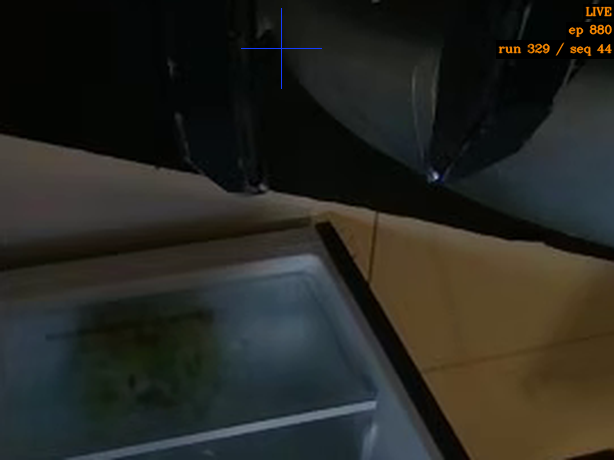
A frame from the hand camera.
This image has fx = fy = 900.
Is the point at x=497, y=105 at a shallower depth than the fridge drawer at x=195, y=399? Yes
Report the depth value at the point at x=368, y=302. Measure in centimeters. 94.3 cm
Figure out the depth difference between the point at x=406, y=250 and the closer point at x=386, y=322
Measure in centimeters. 23.8 cm
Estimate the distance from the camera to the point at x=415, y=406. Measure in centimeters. 81.2 cm
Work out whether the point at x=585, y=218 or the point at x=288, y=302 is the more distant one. The point at x=288, y=302
